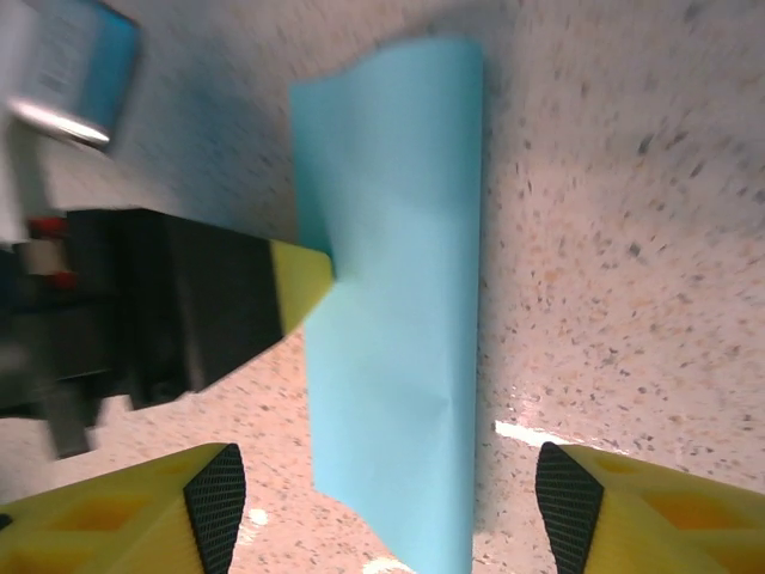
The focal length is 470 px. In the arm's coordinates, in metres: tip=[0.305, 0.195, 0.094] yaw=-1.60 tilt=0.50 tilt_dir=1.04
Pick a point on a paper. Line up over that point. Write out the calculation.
Paper: at (386, 132)
Spot straight below the gripper: (498, 333)
Error right in the picture ~ -0.041 m
Error up in the picture ~ 0.073 m
Picture right, in the arm's axes = (cos(yaw), sin(yaw)) = (cos(-1.60), sin(-1.60)) = (-0.029, -1.000)
Picture up, in the arm's axes = (-sin(yaw), cos(yaw)) = (1.000, -0.029)
Move = error right * picture right + error up * picture up = -0.041 * (-0.029, -1.000) + 0.073 * (1.000, -0.029) = (0.074, 0.039) m
Target = tip + move = (0.305, 0.195) + (0.074, 0.039) = (0.379, 0.234) m
Length of the move = sqrt(0.074**2 + 0.039**2) = 0.084 m
Lined up before moving (within 0.02 m)? 0.084 >= 0.02, so no
